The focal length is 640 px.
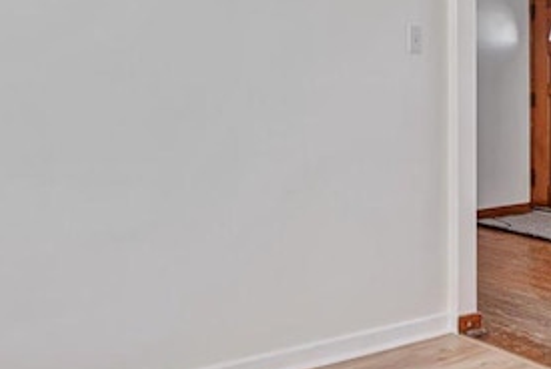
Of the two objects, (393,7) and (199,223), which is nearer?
(199,223)

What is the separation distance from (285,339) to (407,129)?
1.05 metres

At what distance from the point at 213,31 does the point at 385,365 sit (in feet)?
4.91

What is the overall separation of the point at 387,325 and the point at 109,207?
1.42 meters

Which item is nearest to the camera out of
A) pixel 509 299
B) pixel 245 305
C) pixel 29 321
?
pixel 29 321

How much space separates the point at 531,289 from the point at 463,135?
1.31 metres

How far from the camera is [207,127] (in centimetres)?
231

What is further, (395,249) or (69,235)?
(395,249)

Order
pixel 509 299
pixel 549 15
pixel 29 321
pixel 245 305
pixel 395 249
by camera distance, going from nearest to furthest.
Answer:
1. pixel 29 321
2. pixel 245 305
3. pixel 395 249
4. pixel 509 299
5. pixel 549 15

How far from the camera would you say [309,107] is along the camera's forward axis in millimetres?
2585

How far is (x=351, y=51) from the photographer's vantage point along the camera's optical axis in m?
2.70

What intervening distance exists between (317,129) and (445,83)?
78 centimetres

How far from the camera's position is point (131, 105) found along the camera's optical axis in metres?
2.12

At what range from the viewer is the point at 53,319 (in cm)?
204

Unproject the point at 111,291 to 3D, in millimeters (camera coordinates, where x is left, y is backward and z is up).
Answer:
(558, -2157, -360)

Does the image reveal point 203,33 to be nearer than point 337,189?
Yes

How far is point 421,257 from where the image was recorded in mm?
3072

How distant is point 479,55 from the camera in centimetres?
601

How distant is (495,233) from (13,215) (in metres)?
4.45

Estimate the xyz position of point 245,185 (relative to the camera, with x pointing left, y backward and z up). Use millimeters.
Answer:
(121, -2438, 0)

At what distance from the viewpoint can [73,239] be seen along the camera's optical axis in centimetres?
205

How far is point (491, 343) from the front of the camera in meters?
3.11

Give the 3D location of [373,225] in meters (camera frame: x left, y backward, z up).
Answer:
(-0.39, -2.87, -0.16)
